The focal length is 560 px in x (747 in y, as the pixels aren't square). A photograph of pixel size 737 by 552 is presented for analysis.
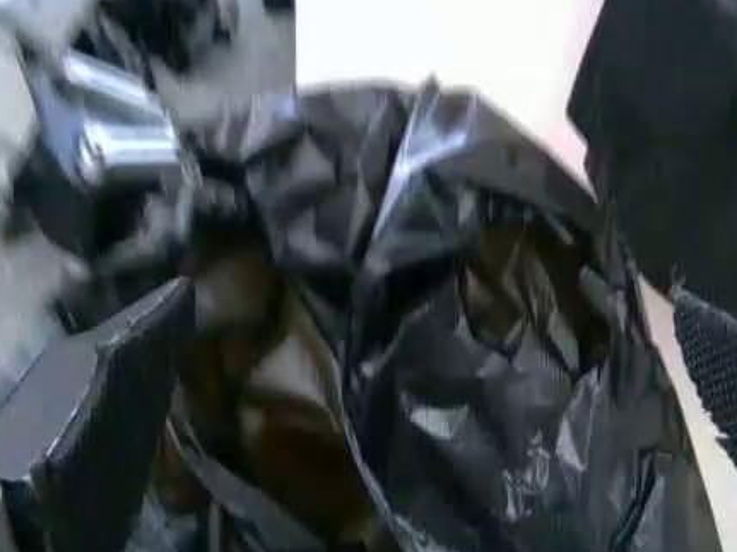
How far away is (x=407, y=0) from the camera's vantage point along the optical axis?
0.58 m

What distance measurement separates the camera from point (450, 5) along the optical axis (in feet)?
1.76

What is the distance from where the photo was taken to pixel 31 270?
781mm

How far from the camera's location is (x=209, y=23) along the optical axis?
3.336 ft

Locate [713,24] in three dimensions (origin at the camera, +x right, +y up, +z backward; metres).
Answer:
(0.192, 0.105, -0.308)

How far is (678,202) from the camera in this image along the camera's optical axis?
348mm

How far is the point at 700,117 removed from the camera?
1.072ft

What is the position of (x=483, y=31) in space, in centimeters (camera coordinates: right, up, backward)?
(10.6, 17.1, -51.9)

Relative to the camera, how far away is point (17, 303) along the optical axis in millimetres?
751

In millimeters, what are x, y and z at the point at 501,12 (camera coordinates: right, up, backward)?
(118, 175, -493)

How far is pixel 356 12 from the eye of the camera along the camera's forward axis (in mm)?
657

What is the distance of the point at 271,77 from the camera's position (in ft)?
3.56
